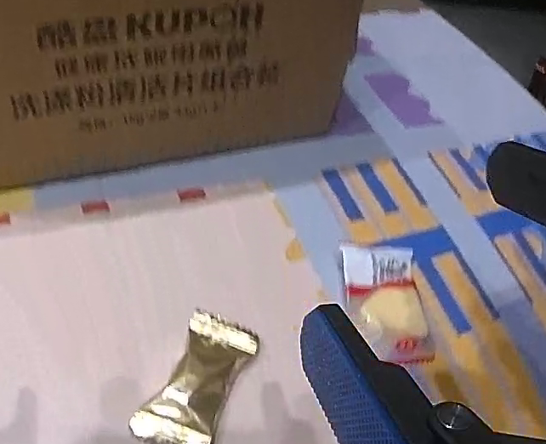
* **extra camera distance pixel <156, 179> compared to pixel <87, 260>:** 4.2 cm
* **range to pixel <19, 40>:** 18.2 cm
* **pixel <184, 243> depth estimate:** 24.4 cm
